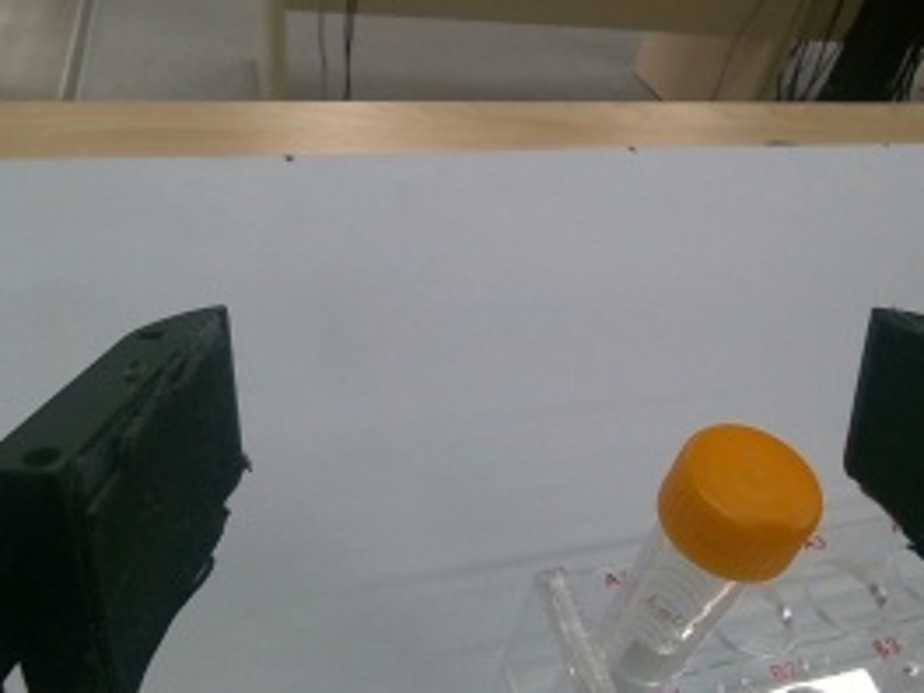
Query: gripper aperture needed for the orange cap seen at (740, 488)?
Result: 2.0 cm
